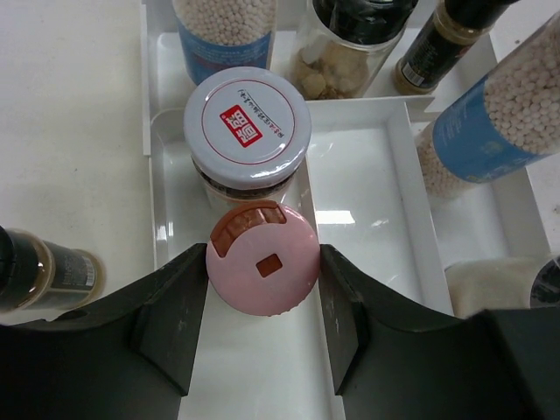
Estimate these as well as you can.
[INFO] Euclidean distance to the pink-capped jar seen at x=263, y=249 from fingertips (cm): 1.7
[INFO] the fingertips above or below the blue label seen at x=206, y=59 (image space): below
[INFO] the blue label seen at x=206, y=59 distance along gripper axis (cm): 11.1
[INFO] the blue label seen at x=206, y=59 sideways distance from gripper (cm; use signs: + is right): -3.4
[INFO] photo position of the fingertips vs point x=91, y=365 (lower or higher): higher
